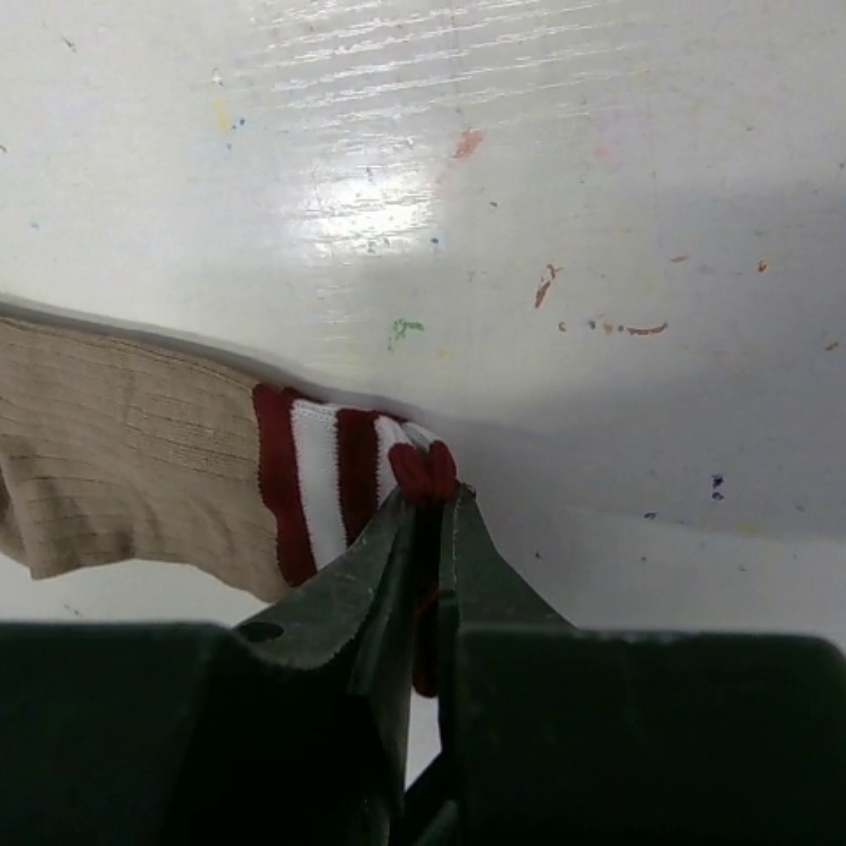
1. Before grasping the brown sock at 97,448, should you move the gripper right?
Nope.
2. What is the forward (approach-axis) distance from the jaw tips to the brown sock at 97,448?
37 millimetres.
